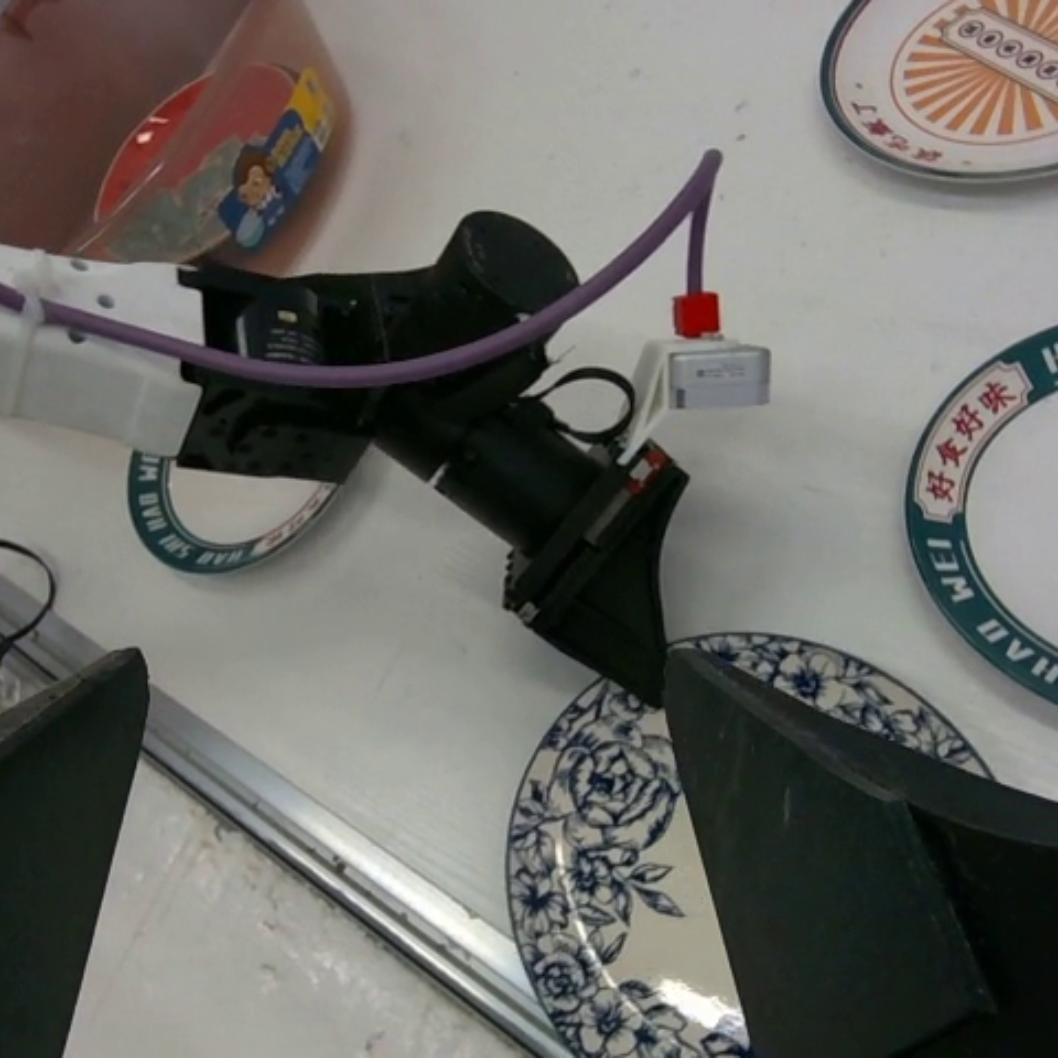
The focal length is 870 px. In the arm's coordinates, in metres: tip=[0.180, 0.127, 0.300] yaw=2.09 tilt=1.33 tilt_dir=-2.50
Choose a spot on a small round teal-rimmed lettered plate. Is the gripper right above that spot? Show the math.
Small round teal-rimmed lettered plate: at (1006, 483)
Spot straight below the gripper: (695, 851)
Gap right in the picture ≈ 0.168 m
Gap up in the picture ≈ 0.156 m
Picture right, in the arm's axes = (cos(yaw), sin(yaw)) = (cos(2.09), sin(2.09)) = (-0.496, 0.868)
Picture up, in the arm's axes = (-sin(yaw), cos(yaw)) = (-0.868, -0.496)
Move = gap right × picture right + gap up × picture up = 0.168 × (-0.496, 0.868) + 0.156 × (-0.868, -0.496) = (-0.219, 0.068) m
New position = tip + move = (0.180, 0.127) + (-0.219, 0.068) = (-0.039, 0.195) m
Distance to move = √((-0.219)² + 0.068²) = 0.229 m
Lined up (within 0.02 m)? 0.229 ≥ 0.02, so no
